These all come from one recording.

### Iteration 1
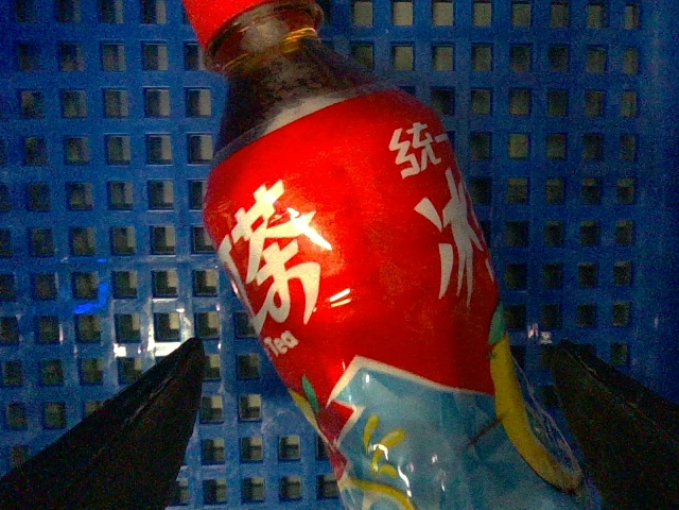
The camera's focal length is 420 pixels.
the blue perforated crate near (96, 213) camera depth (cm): 14.3

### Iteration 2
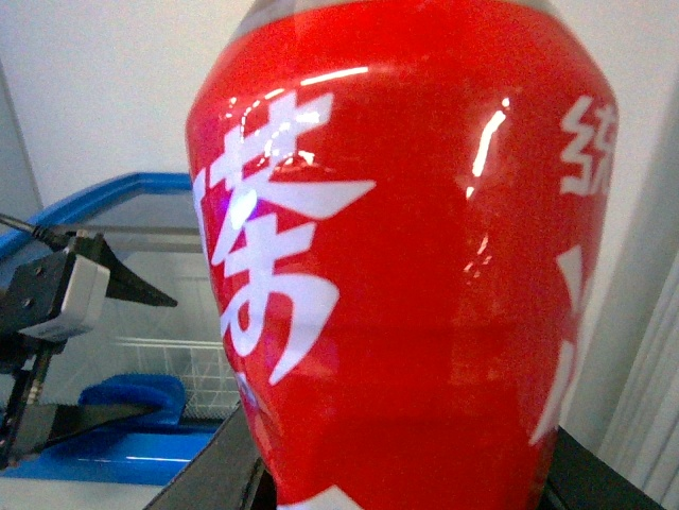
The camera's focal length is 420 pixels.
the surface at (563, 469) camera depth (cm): 6.7
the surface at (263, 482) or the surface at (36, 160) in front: surface at (263, 482)
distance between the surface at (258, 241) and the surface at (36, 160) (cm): 101.5
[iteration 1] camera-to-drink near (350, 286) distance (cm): 8.1
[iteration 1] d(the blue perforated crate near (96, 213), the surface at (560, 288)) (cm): 16.6
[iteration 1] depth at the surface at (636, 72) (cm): 14.9
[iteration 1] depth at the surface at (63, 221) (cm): 14.2
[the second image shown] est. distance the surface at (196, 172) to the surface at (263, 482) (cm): 5.1
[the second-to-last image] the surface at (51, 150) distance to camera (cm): 14.0
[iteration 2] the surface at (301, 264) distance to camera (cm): 6.0
